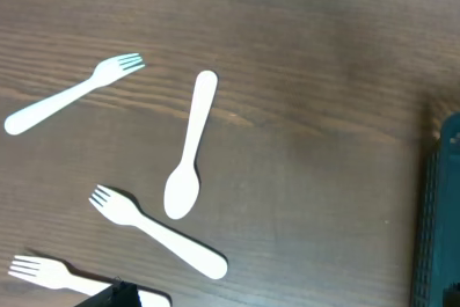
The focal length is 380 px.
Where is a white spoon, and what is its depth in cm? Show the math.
Pixel: (182, 184)
Opposite edges: (177, 218), (202, 71)
Size in pixels = √((202 − 177)² + (218 − 71)²) = 149 px
True size ≈ 15.9 cm
Depth = focal length × true size ÷ size in pixels = 380 × 15.9 ÷ 149 = 40.6 cm
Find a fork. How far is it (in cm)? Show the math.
Pixel: (119, 65)
Opposite edges: (4, 128), (140, 54)
Size in pixels = √((140 − 4)² + (128 − 54)²) = 155 px
True size ≈ 16.4 cm
Depth = focal length × true size ÷ size in pixels = 380 × 16.4 ÷ 155 = 40.2 cm
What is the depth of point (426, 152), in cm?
39.7
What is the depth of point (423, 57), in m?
0.415
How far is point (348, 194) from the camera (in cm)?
38.8
